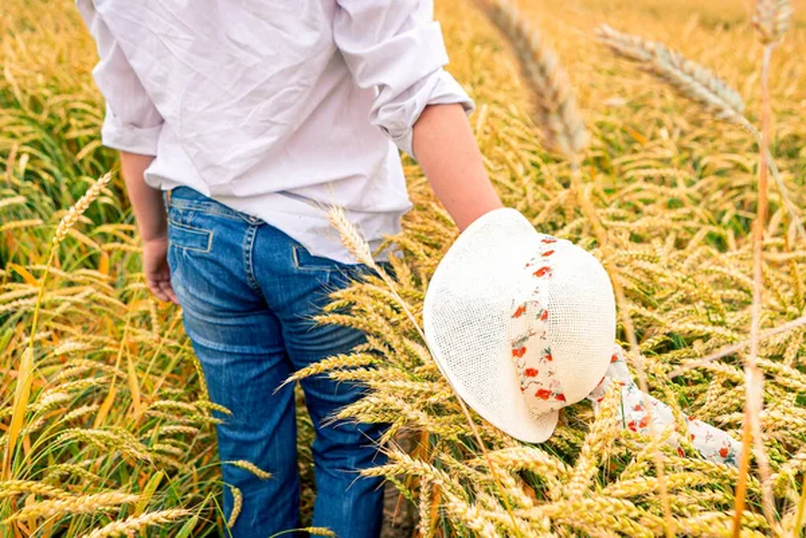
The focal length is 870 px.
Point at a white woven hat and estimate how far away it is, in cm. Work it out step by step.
Pixel: (520, 322)
Endpoints: (490, 211), (547, 437)
Apparent span = √((547 - 490)² + (437 - 211)²) = 233 px
Actual span ≈ 28.5 cm
Distance = focal length · actual span / apparent span = 870 · 28.5 / 233 = 106.4 cm
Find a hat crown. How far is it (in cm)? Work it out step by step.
Pixel: (560, 324)
Endpoints: (555, 409), (566, 241)
Apparent span = √((566 - 555)² + (409 - 241)²) = 168 px
Actual span ≈ 20.2 cm
Distance = focal length · actual span / apparent span = 870 · 20.2 / 168 = 104.6 cm
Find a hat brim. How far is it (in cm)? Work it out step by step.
Pixel: (482, 322)
Endpoints: (477, 219), (496, 427)
Apparent span = √((496 - 477)² + (427 - 219)²) = 209 px
Actual span ≈ 25.6 cm
Distance = focal length · actual span / apparent span = 870 · 25.6 / 209 = 106.6 cm
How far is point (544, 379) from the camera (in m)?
1.059
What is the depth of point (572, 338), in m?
1.028
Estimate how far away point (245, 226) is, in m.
1.267
